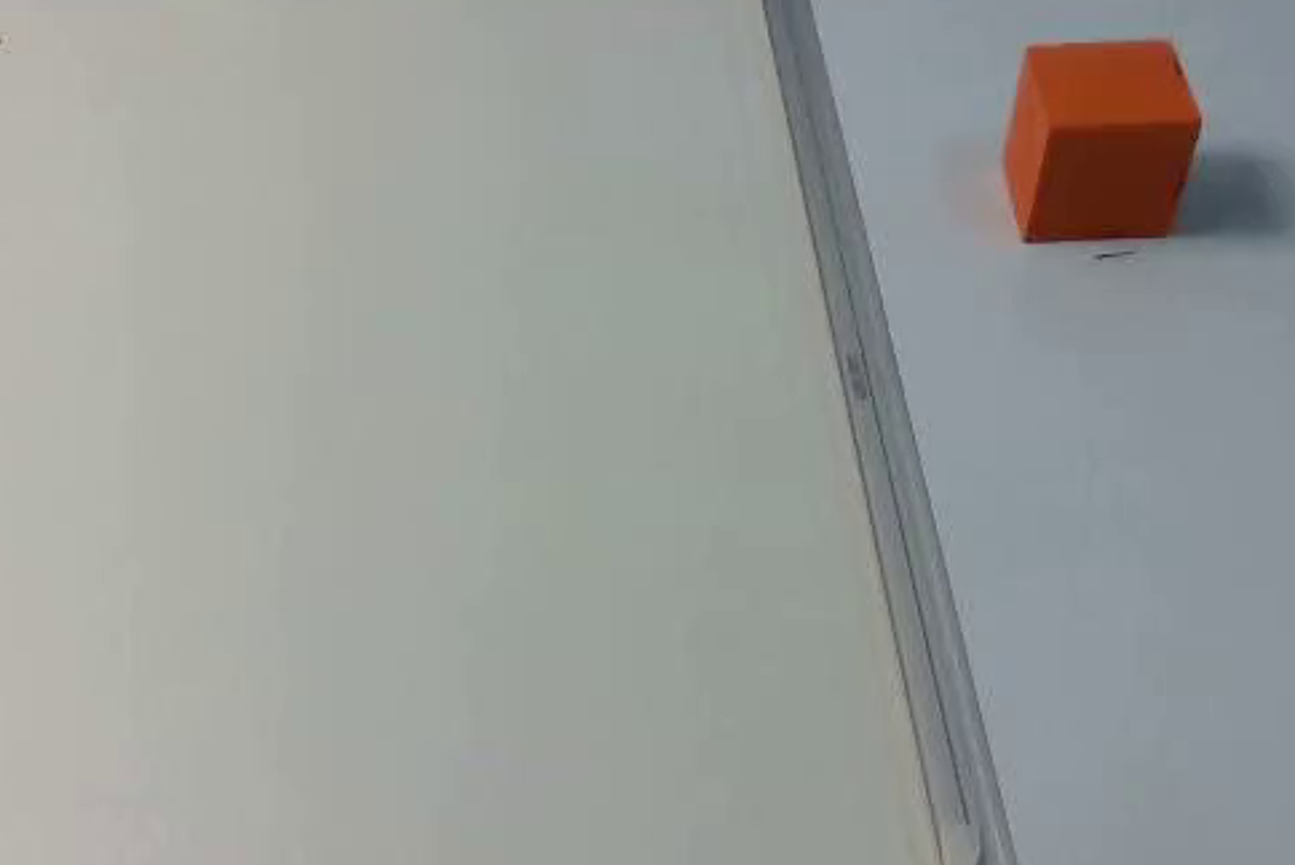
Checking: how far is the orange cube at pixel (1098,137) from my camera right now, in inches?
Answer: That's 21.5 in.
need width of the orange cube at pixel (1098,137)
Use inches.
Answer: About 2.5 in.
